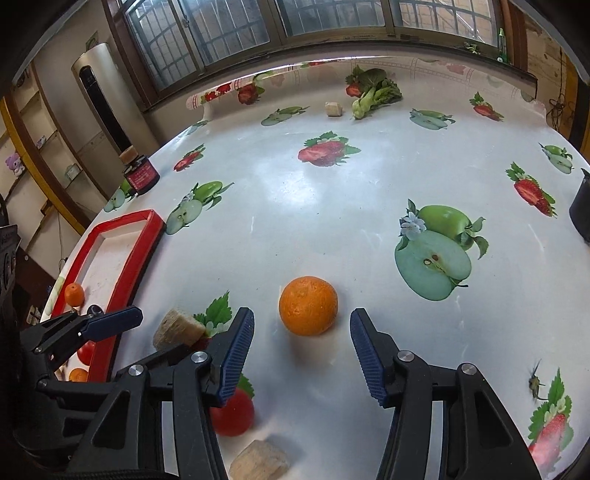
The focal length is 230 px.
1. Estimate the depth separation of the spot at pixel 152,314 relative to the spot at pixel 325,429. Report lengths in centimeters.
Approx. 7.4 cm
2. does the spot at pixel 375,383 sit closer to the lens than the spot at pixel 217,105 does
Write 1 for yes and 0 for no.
1
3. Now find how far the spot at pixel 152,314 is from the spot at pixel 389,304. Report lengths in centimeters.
Approx. 19.8 cm
